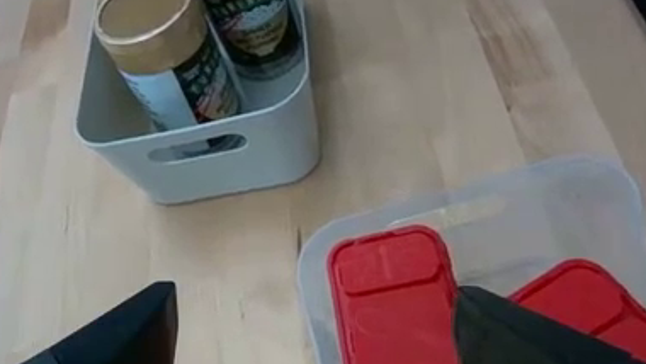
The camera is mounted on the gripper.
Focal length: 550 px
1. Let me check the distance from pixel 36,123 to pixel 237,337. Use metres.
0.264 metres.
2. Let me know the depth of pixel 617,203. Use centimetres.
31.6 centimetres.
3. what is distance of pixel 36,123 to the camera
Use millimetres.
432 millimetres.
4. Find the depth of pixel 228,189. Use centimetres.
34.9 centimetres.
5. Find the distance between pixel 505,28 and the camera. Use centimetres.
39.4 centimetres.
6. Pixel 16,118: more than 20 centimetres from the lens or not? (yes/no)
Yes.
